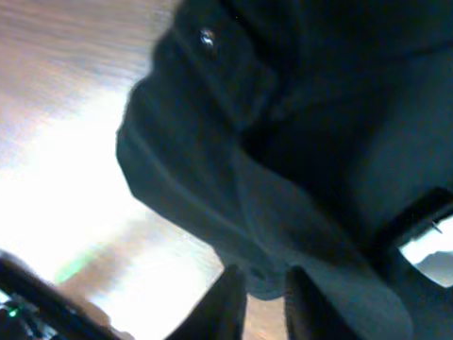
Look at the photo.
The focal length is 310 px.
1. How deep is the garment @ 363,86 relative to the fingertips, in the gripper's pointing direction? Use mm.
That'd be 48 mm.
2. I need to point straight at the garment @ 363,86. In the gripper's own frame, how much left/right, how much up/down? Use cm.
Move 3.8 cm to the right and 5.1 cm up.
